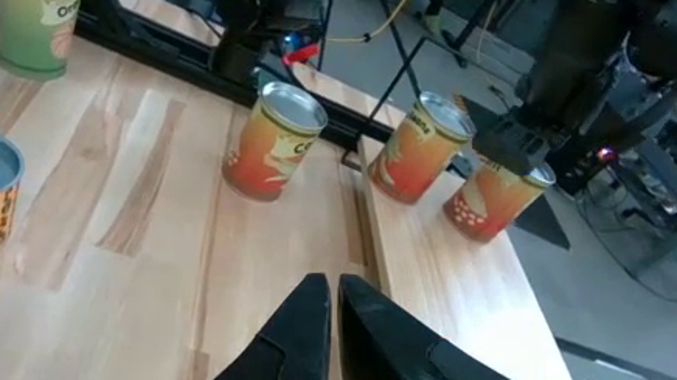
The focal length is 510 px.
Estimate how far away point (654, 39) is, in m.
0.37
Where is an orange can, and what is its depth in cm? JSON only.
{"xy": [430, 135], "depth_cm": 49.2}
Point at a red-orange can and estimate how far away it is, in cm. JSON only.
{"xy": [496, 193], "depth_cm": 52.5}
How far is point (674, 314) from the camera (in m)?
2.72
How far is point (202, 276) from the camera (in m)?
0.41
